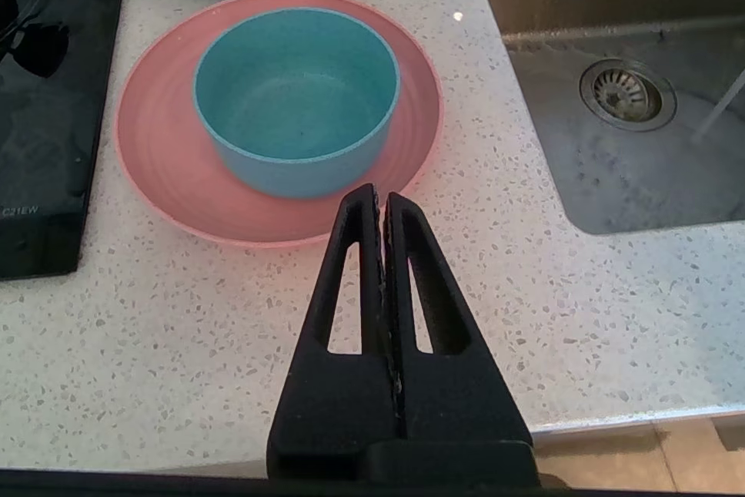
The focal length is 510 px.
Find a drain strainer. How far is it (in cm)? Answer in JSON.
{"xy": [628, 95], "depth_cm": 60.1}
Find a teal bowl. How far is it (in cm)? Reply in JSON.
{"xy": [296, 83], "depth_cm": 30.8}
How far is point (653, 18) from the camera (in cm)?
63.2
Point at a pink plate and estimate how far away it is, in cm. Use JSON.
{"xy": [180, 176], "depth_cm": 28.1}
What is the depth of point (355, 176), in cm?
26.3
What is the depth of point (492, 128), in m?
0.32
